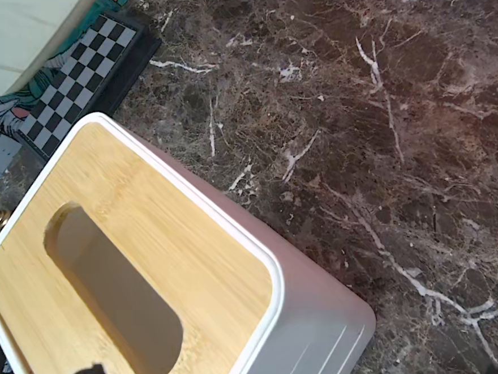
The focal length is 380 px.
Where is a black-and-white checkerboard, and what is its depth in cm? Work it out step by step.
Location: (73, 90)
Edge pixels: (35, 147), (119, 21)
Apparent size = √((119 - 35)² + (147 - 21)²) = 151 px
Real size ≈ 22.7 cm
Distance from the camera = focal length × real size / apparent size = 380 × 22.7 / 151 = 57.1 cm
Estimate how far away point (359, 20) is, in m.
0.487
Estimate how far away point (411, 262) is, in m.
0.367
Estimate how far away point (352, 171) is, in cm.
42.0
